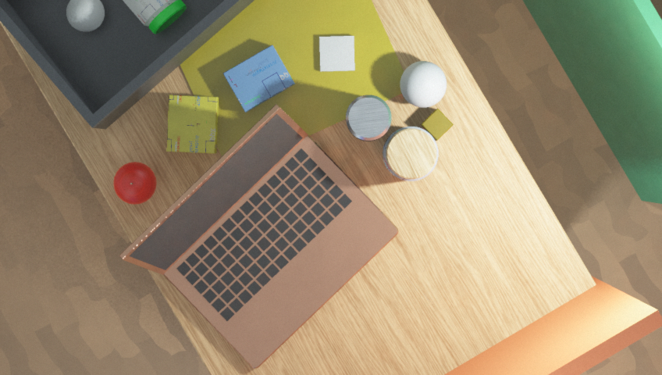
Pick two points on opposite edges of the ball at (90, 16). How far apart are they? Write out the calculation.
Physical size ≈ 5.5 cm
Edges: (66, 16), (104, 16)
Size in pixels = 104 - 66 = 38 px
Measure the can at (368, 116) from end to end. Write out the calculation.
Physical size ≈ 6.6 cm
Edges: (368, 94), (368, 141)
Size in pixels = 141 - 94 = 47 px
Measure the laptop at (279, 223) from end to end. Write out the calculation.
Physical size ≈ 30.4 cm
Edges: (194, 306), (338, 167)
Size in pixels = √((338 - 194)² + (306 - 167)²) = 200 px
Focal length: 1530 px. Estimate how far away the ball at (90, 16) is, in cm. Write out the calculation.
Depth = focal length × physical size / size in pixels = 1530 × 5.5 / 38 = 221.4 cm
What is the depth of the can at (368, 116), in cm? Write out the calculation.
Depth = focal length × physical size / size in pixels = 1530 × 6.6 / 47 = 214.9 cm
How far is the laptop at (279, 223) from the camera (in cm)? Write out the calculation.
Depth = focal length × physical size / size in pixels = 1530 × 30.4 / 200 = 232.6 cm
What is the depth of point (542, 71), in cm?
309.8
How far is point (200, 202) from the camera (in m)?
2.186
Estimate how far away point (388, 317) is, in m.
2.325
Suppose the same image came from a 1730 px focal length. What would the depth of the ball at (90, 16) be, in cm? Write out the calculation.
Depth = focal length × physical size / size in pixels = 1730 × 5.5 / 38 = 250.4 cm
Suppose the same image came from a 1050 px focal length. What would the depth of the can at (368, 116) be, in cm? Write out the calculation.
Depth = focal length × physical size / size in pixels = 1050 × 6.6 / 47 = 147.4 cm
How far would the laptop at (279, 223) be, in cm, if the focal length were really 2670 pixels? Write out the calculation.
Depth = focal length × physical size / size in pixels = 2670 × 30.4 / 200 = 405.8 cm
